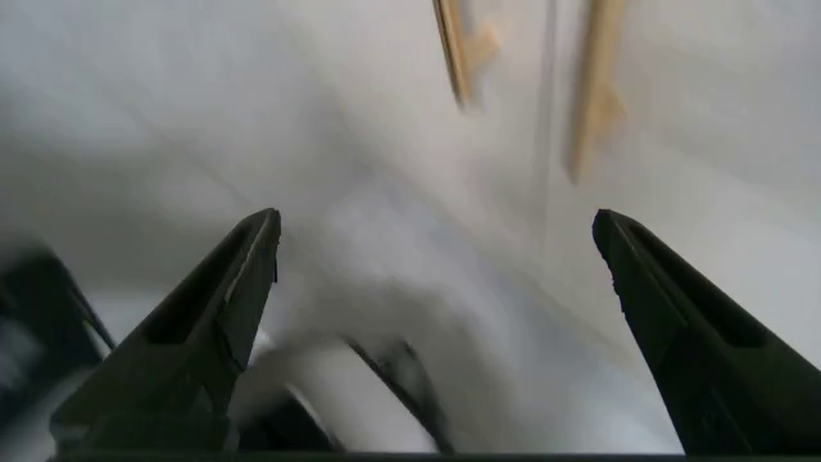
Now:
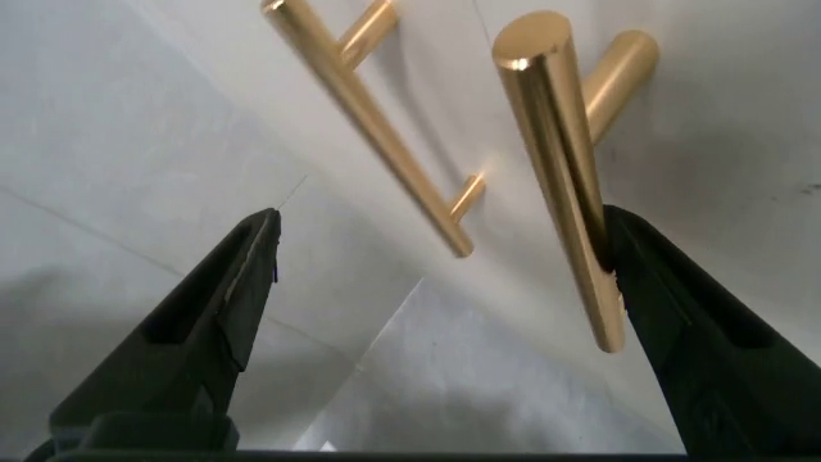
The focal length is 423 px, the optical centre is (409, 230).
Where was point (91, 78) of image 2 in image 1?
out of view
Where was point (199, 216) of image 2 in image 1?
[170, 59]
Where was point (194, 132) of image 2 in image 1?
out of view
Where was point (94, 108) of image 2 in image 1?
out of view
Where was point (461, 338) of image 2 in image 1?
[405, 234]
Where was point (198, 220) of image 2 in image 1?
[169, 62]
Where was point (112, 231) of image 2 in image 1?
[74, 53]
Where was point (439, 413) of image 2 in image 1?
[375, 296]
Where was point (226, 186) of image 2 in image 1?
[202, 33]
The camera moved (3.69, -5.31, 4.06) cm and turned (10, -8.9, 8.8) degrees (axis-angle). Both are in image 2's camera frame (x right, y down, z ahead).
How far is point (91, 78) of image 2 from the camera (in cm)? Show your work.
Match in image 1: out of view, so can't triangulate
Depth by eye ≈ 39.6 cm
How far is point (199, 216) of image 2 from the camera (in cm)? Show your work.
Match in image 1: (170, 59)
Lens distortion: small
Without the rotation = (170, 59) rotated by (-10, 8.9, -8.8) degrees = (243, 178)
Parallax in x = 243 - 199 = 44 px
Pixels from centre = 243 - 409 = -166 px
Depth = (focal length × move right - pixels from centre × move ahead) / parallax = (423 × 3.69 - (-166) × 4.06) / 44 = (1560.87 - (-673.96)) / 44 = 2234.83 / 44 = 50.8 cm
